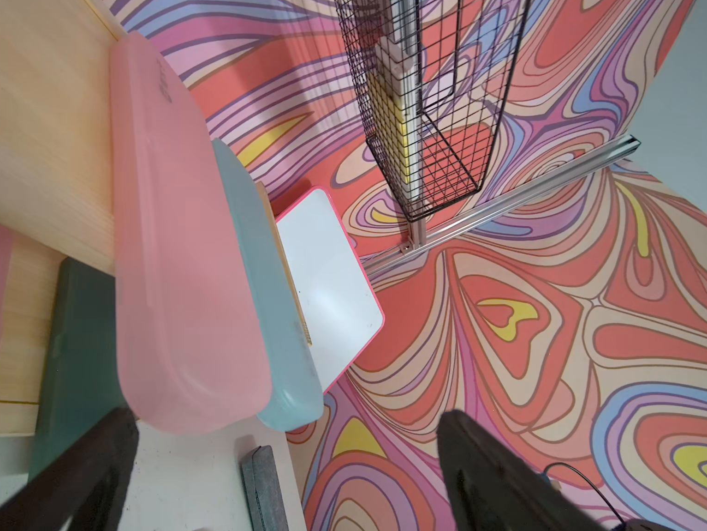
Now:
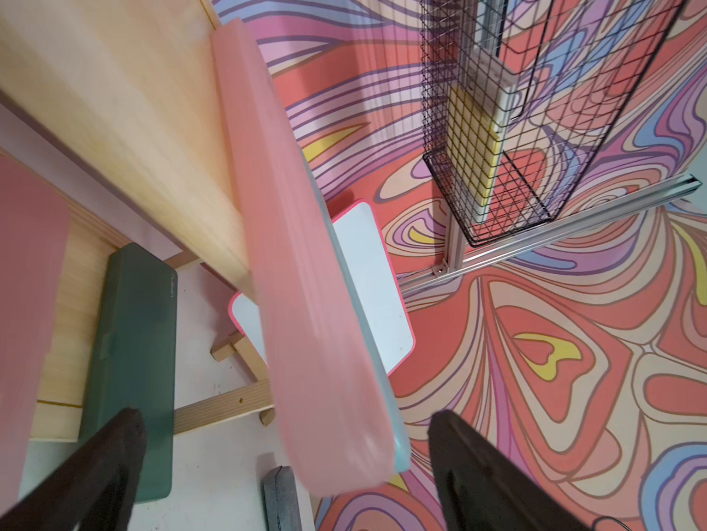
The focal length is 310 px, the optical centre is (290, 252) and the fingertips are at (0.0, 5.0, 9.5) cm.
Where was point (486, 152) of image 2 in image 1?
[397, 133]
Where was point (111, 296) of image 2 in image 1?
[63, 301]
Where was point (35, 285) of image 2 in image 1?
out of view
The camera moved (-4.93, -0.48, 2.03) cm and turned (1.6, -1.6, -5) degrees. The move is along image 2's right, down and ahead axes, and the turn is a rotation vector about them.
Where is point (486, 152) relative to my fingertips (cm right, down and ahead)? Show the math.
Match in image 1: (397, 133)
Lens distortion: small
Corrected for the turn = (397, 133) rotated by (-1.6, 1.6, 5) degrees = (415, 152)
Shift in x = 415 - 486 = -71 px
Pixels from centre = 415 - 290 = 125 px
Depth = (focal length × move right - pixels from centre × move ahead) / shift = (310 × (-4.93) - 125 × 2.03) / (-71) = (-1528.3 - 253.75) / (-71) = -1782.05 / (-71) = 25.1 cm
Right of the camera ≈ 15.9 cm
Down from the camera ≈ -7.6 cm
From the fingertips = (right, down, depth) - fingertips = (15.9, -7.6, 25.1) - (0.0, 5.0, 9.5) = (15.9, -12.6, 15.6) cm
Would closing now pinch that exact spot? no
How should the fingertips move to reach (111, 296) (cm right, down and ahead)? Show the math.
Match in image 1: (63, 301)
Lens distortion: small
Corrected for the turn = (63, 301) rotated by (-1.6, 1.6, 5) degrees = (71, 290)
Shift in x = 71 - 111 = -40 px
Pixels from centre = 71 - 290 = -219 px
Depth = (focal length × move right - pixels from centre × move ahead) / shift = (310 × (-4.93) - (-219) × 2.03) / (-40) = (-1528.3 - (-444.57)) / (-40) = -1083.73 / (-40) = 27.1 cm
Right of the camera ≈ -15.7 cm
Down from the camera ≈ 3.6 cm
From the fingertips = (right, down, depth) - fingertips = (-15.7, 3.6, 27.1) - (0.0, 5.0, 9.5) = (-15.7, -1.4, 17.6) cm
Would closing now pinch that exact spot? no
